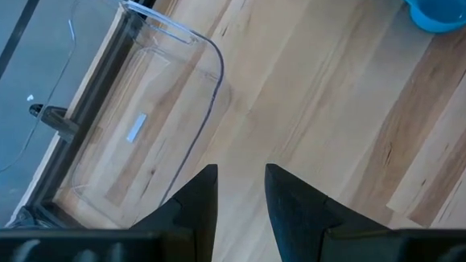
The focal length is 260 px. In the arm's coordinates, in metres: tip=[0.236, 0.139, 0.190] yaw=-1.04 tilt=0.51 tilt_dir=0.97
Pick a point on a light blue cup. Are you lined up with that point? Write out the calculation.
Light blue cup: at (443, 3)
Where the gripper would land: (270, 166)
Gap right in the image ≈ 0.183 m
Gap up in the image ≈ 0.172 m
Image right, in the arm's axes = (cos(yaw), sin(yaw)) = (cos(-1.04), sin(-1.04)) = (0.506, -0.862)
Image up, in the arm's axes = (-sin(yaw), cos(yaw)) = (0.862, 0.506)
Move = gap right * image right + gap up * image up = 0.183 * (0.506, -0.862) + 0.172 * (0.862, 0.506) = (0.241, -0.071) m
Target = tip + move = (0.236, 0.139) + (0.241, -0.071) = (0.477, 0.068) m
Distance to move = sqrt(0.241^2 + (-0.071)^2) = 0.251 m
Lined up (within 0.02 m)? 0.251 >= 0.02, so no
